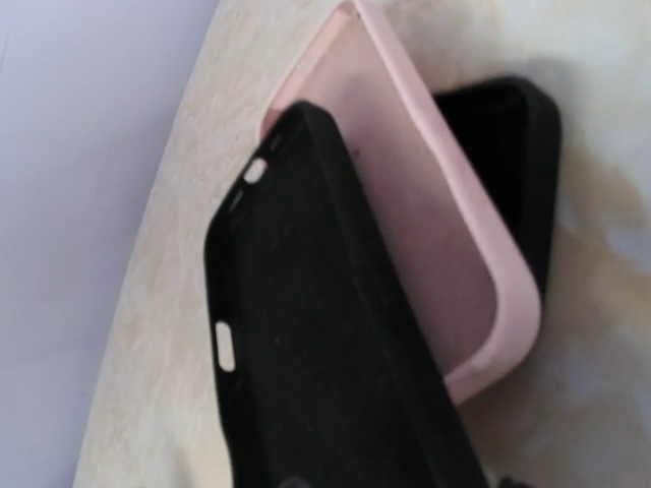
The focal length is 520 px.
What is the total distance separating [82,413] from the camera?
0.57 metres

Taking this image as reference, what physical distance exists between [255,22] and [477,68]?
0.24 metres

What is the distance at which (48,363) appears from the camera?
53.3cm

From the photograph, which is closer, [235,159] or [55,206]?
[235,159]

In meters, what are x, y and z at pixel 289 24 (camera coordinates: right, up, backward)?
(-0.019, 0.131, -0.295)

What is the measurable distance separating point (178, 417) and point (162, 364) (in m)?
0.06

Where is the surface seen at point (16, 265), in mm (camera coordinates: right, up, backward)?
(-314, -22, -491)

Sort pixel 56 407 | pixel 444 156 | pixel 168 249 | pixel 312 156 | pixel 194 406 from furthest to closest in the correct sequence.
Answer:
1. pixel 56 407
2. pixel 168 249
3. pixel 194 406
4. pixel 312 156
5. pixel 444 156

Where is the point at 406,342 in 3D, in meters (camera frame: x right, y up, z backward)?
(0.017, -0.019, -0.099)

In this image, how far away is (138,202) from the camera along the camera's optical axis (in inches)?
21.07

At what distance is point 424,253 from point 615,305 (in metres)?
0.04

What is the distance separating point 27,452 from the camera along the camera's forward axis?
54.5cm

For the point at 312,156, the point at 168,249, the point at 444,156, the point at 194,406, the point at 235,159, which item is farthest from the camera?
the point at 168,249

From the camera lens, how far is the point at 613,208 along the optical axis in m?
0.10

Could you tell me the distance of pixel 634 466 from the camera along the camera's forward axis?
0.09 metres

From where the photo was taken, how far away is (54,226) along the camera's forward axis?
19.68 inches

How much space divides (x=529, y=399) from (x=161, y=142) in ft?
1.61

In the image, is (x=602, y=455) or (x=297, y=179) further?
(x=297, y=179)

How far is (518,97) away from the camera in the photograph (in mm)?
121

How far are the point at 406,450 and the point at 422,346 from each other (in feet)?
0.07

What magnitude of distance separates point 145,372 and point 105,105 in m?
0.28

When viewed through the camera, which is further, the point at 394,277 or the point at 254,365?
the point at 254,365

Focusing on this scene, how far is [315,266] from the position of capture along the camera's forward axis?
0.14m
